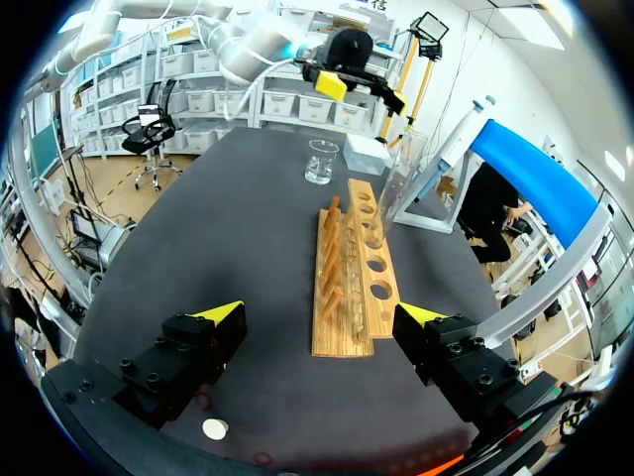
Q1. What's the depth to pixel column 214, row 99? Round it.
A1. About 1.48 meters

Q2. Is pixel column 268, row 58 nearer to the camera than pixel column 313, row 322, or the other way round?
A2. Pixel column 313, row 322

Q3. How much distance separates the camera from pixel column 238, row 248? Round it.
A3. About 0.28 meters

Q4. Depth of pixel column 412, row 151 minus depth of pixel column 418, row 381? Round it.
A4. About -0.04 meters

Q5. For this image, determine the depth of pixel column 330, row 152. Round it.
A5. About 0.40 meters

